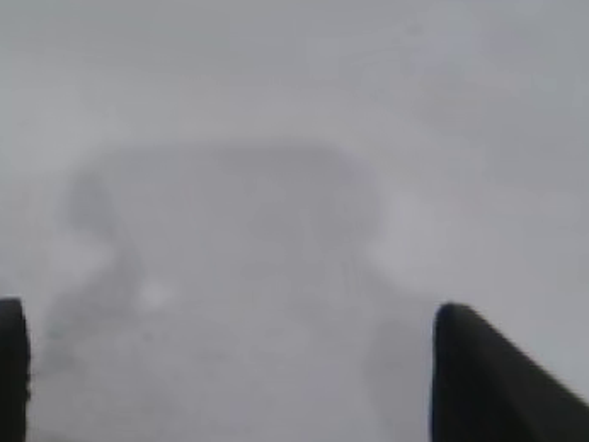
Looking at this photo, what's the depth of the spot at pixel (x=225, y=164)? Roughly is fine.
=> 9 inches
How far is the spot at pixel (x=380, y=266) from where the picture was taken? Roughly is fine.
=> 9 inches
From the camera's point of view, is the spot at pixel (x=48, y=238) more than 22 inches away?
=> No
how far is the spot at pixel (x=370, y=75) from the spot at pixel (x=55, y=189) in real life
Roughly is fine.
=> 4 inches
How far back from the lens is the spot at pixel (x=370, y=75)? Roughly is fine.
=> 10 inches
